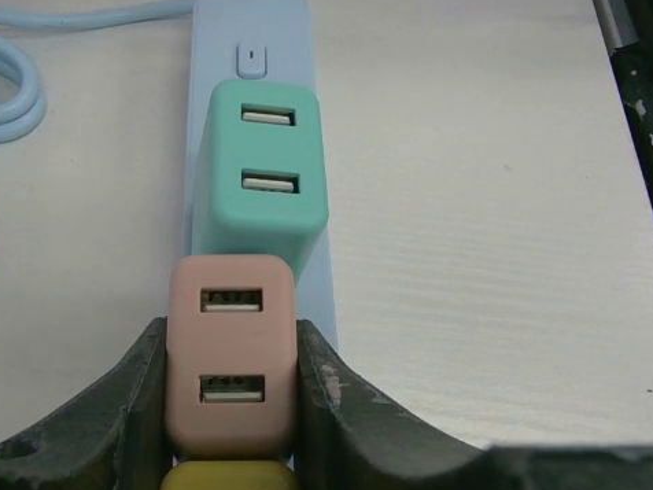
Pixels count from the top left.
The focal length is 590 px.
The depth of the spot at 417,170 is 237 mm.
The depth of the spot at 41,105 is 232 mm.
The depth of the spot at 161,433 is 111 mm.
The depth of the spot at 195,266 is 119 mm.
